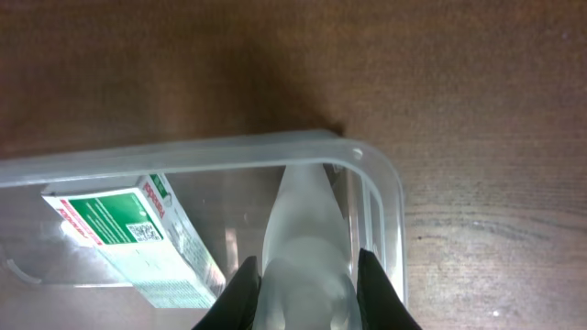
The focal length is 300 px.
How far are the box at (123, 212) and the white bottle at (321, 271) from each other?
109 mm
Of the white bottle at (321, 271) and the box at (123, 212), which is a longer way from the camera?
the box
Can you estimate how wide the box at (123, 212) actually is?
50 mm
